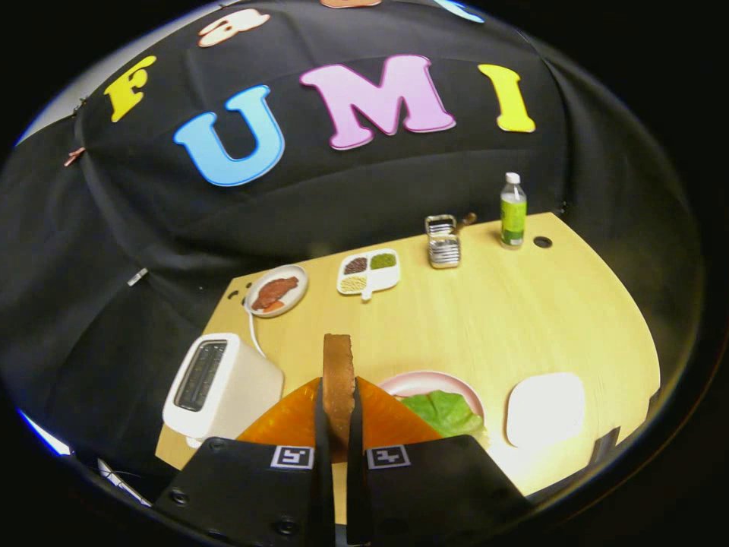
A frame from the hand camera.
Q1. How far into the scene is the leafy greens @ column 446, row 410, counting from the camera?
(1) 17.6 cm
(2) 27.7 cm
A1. (2) 27.7 cm

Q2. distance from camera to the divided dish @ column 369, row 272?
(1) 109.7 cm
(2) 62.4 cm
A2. (2) 62.4 cm

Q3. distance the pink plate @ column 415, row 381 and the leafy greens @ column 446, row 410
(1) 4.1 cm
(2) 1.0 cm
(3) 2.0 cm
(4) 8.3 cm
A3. (4) 8.3 cm

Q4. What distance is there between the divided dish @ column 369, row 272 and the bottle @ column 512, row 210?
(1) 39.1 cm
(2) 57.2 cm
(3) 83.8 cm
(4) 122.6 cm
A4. (1) 39.1 cm

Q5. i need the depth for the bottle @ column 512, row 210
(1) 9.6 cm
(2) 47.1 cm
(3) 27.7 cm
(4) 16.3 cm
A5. (2) 47.1 cm

